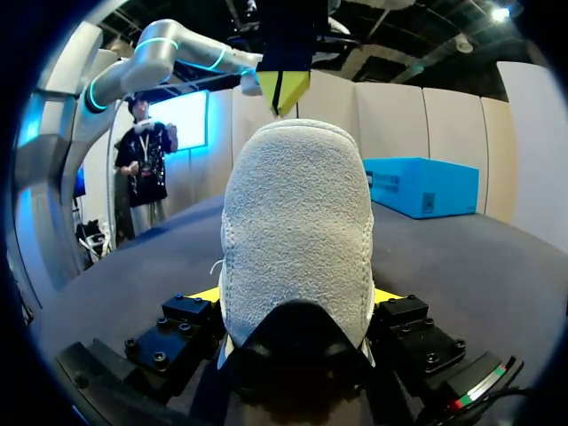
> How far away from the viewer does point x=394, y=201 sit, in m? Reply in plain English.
Somewhere near 0.45 meters.
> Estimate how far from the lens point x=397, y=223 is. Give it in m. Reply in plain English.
I'd say 0.35 meters.
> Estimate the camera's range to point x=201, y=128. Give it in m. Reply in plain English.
About 1.62 meters.
